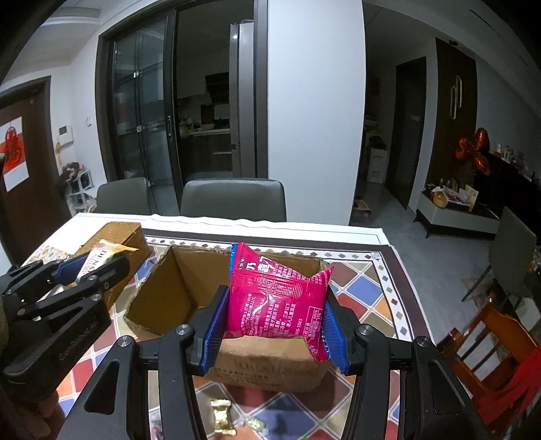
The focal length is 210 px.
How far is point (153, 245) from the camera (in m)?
0.548
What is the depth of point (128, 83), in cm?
108.3
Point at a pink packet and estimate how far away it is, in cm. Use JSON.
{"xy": [273, 301], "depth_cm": 9.2}
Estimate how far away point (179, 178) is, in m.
1.515
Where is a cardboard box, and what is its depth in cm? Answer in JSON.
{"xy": [183, 281], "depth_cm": 32.9}
